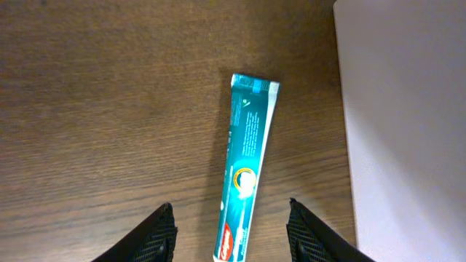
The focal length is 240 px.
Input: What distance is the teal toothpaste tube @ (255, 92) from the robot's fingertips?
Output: Roughly 94 mm.
